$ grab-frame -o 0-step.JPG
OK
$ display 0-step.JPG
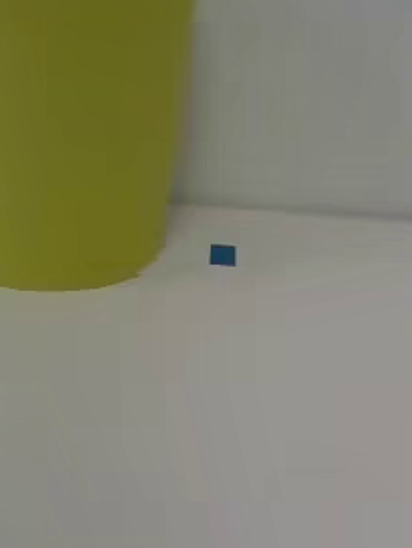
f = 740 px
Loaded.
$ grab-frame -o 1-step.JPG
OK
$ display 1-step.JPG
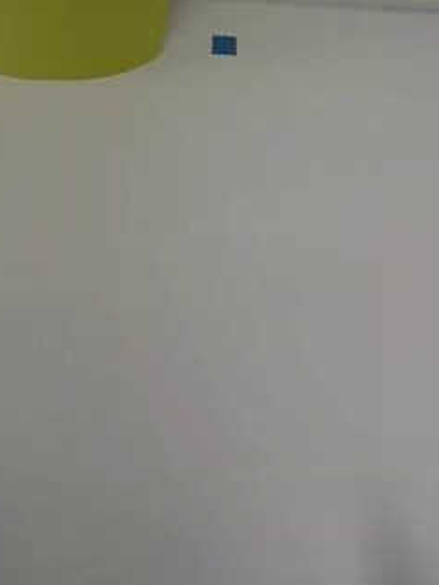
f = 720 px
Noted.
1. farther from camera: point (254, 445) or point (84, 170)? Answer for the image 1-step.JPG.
point (84, 170)
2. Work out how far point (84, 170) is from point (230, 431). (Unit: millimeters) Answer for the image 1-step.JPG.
187 mm
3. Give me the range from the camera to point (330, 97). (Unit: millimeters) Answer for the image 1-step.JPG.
478 mm
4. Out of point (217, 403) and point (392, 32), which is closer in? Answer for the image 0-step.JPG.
point (217, 403)
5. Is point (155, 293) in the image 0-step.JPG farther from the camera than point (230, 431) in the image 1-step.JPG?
yes
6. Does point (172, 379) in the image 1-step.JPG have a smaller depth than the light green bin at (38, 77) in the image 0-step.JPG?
yes
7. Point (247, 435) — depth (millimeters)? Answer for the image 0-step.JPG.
349 mm
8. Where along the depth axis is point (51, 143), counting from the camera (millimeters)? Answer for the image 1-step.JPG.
403 mm
